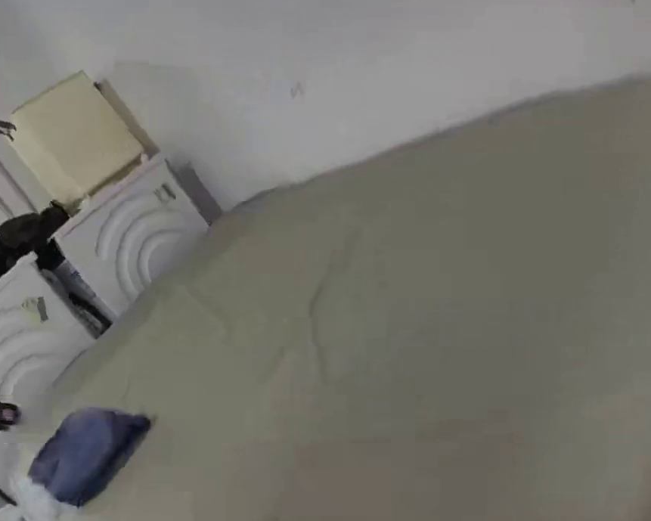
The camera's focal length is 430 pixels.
Question: Tell me the distance from the viewpoint to pixel <444, 71>. [centimetres]
Answer: about 107.2 centimetres

Question: In terms of depth, which comes first from the camera: pixel <50, 49> or pixel <284, 436>?
Answer: pixel <284, 436>

Question: Say which is more distant from the camera: pixel <75, 54> or pixel <466, 52>.
Answer: pixel <75, 54>

Question: distance from camera to pixel <241, 235>? [centimetres]
Answer: about 116.6 centimetres

Question: Depth reading at pixel <90, 293>? [centimetres]
Answer: about 126.4 centimetres

Question: What's the 3D distance pixel <50, 49> to pixel <444, 71>? [centimetres]
Answer: about 171.3 centimetres

